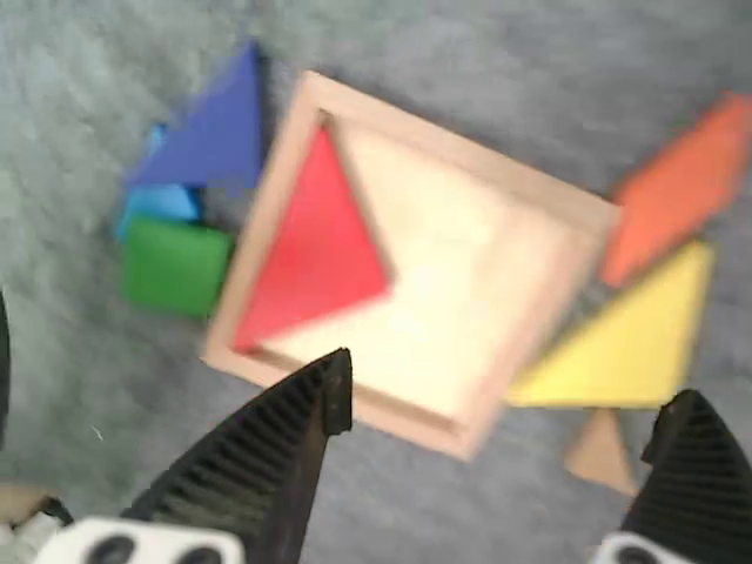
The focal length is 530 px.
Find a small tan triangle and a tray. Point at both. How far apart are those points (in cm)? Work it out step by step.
Small tan triangle: pixel (599, 452), depth ≈ 22.9 cm
Tray: pixel (464, 150), depth ≈ 18.8 cm
Difference in the image plane ≈ 13.6 cm
Depth difference = 22.9 - 18.8 = 4.1 cm
Total distance = √(difference in the image plane² + depth difference²) = √(13.6² + 4.1²) = 14.2 cm
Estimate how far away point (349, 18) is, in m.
0.178
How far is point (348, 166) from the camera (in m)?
0.196
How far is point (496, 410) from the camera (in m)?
0.231
